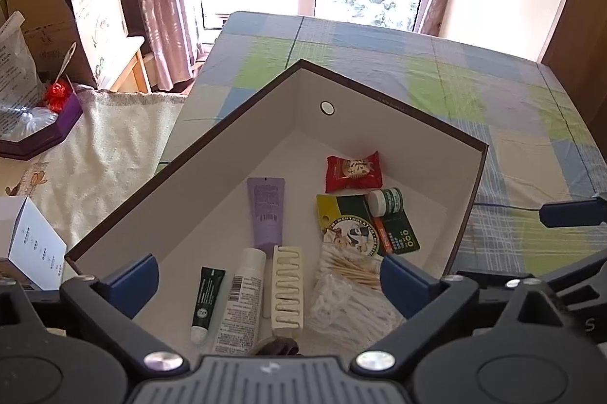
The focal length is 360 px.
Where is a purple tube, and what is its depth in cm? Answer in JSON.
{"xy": [266, 208], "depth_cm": 40.1}
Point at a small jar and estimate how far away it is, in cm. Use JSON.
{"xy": [384, 202], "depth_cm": 40.2}
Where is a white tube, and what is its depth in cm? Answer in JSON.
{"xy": [242, 299], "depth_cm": 32.9}
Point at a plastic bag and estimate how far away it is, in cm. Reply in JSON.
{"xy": [31, 127], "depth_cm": 83.4}
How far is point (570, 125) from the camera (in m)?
0.555
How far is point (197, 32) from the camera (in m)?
1.814
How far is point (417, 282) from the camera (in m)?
0.102
